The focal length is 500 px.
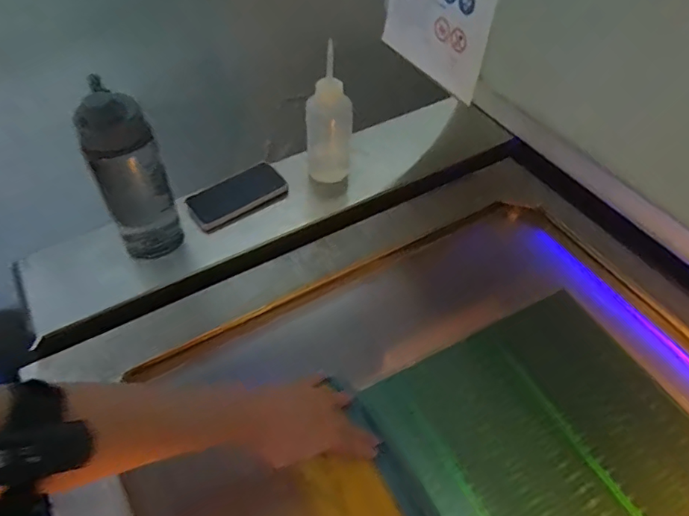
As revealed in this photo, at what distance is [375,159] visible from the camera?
0.93 metres

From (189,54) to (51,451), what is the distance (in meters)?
1.03

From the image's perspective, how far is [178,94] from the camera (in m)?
1.25

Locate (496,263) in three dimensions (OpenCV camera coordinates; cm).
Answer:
(28.5, 1.0, 96.4)

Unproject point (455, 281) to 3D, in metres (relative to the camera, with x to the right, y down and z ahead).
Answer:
(0.214, 0.045, 0.983)

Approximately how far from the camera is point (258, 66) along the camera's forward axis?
1286mm

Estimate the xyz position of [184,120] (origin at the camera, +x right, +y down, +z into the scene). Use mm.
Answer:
(-429, -369, 1337)

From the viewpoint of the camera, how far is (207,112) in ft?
4.39

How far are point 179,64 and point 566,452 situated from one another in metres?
1.09

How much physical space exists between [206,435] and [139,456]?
0.06 metres

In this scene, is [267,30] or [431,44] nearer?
[431,44]

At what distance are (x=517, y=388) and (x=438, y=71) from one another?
44.7 cm

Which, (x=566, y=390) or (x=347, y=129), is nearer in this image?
(x=566, y=390)

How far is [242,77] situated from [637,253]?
3.220 feet

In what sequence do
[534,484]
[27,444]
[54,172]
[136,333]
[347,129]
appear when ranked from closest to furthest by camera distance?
1. [27,444]
2. [534,484]
3. [136,333]
4. [347,129]
5. [54,172]

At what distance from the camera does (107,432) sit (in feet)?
1.39

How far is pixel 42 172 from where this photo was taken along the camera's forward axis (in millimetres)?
1103

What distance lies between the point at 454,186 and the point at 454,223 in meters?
0.08

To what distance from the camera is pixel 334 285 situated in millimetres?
774

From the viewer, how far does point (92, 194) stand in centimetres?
122.3

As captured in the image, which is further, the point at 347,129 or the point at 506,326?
the point at 347,129

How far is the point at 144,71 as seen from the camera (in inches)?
44.77

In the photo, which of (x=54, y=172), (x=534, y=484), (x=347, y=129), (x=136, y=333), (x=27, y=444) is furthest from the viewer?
(x=54, y=172)
